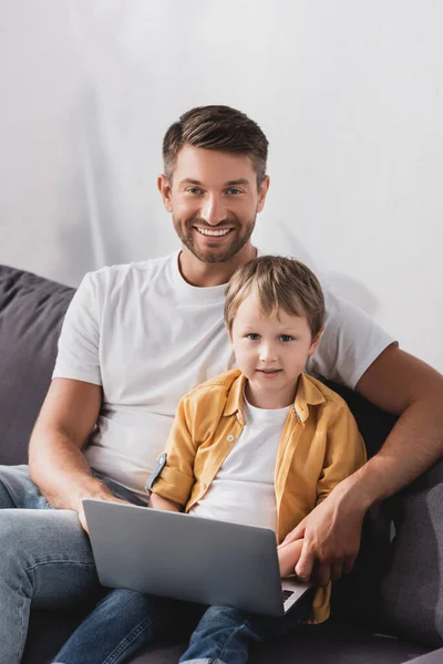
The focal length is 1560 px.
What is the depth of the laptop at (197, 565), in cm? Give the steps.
Opposite edges: (91, 548), (310, 587)
Physical size ≈ 30.8 cm
Size in pixels = √((310 - 91)² + (587 - 548)²) = 222 px
Depth = focal length × physical size / size in pixels = 1560 × 30.8 / 222 = 216.4 cm
